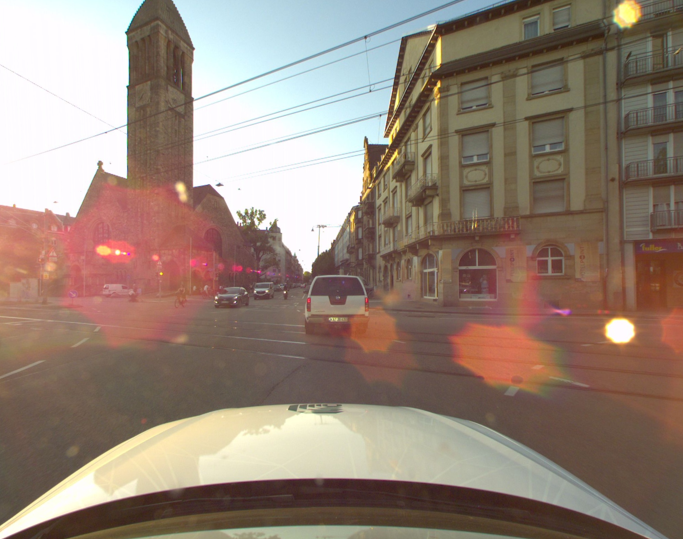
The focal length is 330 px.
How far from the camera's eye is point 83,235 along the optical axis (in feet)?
171

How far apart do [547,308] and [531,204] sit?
20.5 feet

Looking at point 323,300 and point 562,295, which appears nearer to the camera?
point 323,300

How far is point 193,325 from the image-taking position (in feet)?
40.1

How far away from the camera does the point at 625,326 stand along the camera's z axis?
13.1 m

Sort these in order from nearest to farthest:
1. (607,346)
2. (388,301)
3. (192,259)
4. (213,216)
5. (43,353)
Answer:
(43,353), (607,346), (388,301), (192,259), (213,216)

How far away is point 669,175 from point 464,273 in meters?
10.9

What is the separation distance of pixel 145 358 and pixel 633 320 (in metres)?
19.4

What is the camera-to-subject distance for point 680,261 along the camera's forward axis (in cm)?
2224

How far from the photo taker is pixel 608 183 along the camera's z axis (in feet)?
65.4

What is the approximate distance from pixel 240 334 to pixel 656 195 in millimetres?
22973

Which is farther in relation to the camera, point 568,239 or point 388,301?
point 388,301

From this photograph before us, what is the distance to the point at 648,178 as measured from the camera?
19.1m

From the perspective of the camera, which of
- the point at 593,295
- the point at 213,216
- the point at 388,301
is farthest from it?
the point at 213,216

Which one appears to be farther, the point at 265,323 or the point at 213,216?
the point at 213,216

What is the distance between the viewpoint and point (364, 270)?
56.6 m

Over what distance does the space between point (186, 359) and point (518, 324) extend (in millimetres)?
12323

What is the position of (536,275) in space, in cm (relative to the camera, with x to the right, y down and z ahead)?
(1157, 36, 2093)

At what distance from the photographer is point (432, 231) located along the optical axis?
22490 millimetres

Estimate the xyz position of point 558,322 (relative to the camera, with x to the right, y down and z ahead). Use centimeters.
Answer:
(902, 221, 1468)

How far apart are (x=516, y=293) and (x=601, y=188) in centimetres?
712

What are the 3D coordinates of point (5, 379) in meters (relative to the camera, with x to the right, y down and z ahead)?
(-5.68, 1.83, 4.96)

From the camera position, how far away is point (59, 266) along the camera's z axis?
54.0 metres
